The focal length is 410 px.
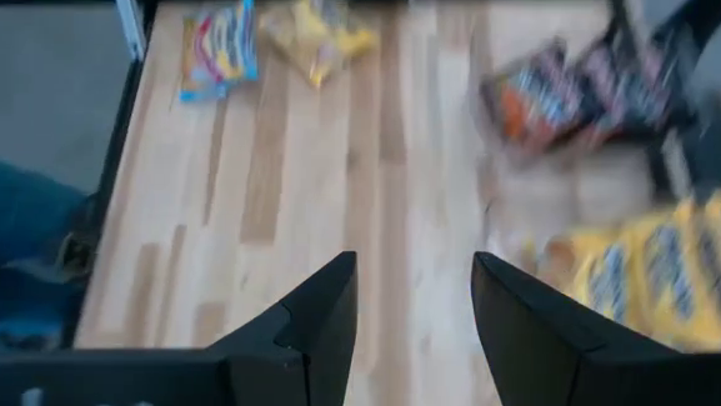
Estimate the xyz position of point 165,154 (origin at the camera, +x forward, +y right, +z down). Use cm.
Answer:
(57.5, -27.4, -6.9)

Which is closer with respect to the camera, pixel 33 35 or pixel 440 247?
pixel 440 247

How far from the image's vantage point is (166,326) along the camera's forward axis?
19.52 inches

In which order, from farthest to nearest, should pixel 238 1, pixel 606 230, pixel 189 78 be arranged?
pixel 238 1 > pixel 189 78 > pixel 606 230

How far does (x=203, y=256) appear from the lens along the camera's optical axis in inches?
20.56

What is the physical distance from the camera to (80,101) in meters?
1.470

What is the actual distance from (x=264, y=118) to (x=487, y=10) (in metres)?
0.388

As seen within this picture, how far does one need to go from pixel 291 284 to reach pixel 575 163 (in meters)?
0.408

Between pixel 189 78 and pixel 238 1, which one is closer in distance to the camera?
pixel 189 78

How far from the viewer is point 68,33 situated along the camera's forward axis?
5.189ft

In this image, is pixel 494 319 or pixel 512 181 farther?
pixel 512 181

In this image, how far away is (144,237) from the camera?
535 mm

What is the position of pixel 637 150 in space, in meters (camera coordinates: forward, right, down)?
(0.530, 0.379, -0.072)

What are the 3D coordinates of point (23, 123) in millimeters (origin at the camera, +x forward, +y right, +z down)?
(1458, -1196, -284)

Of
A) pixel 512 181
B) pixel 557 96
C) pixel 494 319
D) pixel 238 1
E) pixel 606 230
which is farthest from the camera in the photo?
pixel 238 1

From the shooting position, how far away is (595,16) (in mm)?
607

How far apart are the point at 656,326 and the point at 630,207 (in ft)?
0.562

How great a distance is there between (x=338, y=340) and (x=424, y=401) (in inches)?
16.82

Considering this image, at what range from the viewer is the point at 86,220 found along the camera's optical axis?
0.531 metres

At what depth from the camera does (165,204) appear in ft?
1.803

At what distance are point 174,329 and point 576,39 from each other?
693 mm

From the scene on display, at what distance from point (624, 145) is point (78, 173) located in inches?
61.72

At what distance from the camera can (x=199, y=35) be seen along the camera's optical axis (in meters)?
0.575
